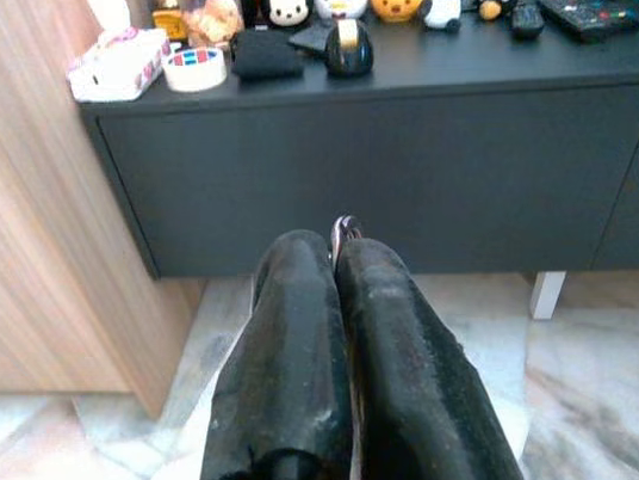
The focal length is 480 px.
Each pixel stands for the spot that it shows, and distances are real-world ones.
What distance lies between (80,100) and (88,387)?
19.82 inches

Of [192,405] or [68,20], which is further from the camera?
[192,405]

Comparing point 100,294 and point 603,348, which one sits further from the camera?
point 603,348

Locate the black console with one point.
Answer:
(409,149)

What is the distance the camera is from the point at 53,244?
0.64 metres

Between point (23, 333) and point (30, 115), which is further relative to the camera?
point (23, 333)

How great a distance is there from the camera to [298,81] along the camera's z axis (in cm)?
68.7

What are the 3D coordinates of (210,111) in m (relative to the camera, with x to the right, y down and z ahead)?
(-0.155, -0.181, 0.682)

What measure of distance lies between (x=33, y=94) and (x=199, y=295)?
60.7 cm

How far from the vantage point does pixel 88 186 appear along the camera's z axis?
2.353ft

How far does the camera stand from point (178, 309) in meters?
1.00

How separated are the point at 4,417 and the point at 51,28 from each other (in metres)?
0.76

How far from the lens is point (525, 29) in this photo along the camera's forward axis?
73.5cm

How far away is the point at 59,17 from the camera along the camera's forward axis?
664 mm

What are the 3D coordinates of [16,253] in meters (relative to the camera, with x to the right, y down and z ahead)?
(-0.417, 0.019, 0.649)

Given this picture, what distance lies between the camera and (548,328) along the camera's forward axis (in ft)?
3.23

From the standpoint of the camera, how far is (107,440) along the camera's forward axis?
887mm

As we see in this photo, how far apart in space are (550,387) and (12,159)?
932mm
